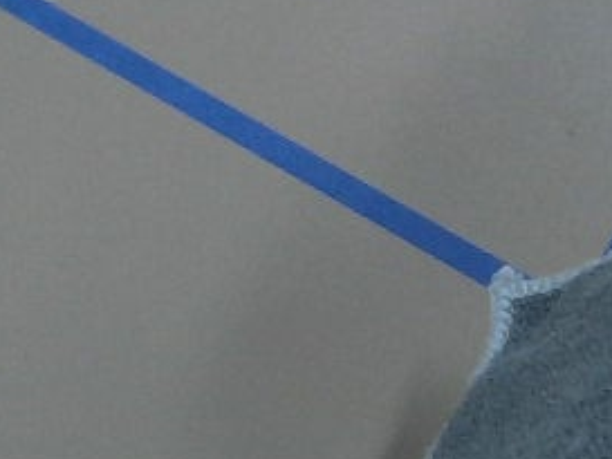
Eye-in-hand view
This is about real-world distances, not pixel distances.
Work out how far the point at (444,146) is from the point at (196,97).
About 86 mm
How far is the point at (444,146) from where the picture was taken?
About 338 mm
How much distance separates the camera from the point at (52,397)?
About 362 mm
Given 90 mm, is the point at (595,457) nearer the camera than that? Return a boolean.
False
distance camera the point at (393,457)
About 333 mm
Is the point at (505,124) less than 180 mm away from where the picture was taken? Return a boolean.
False
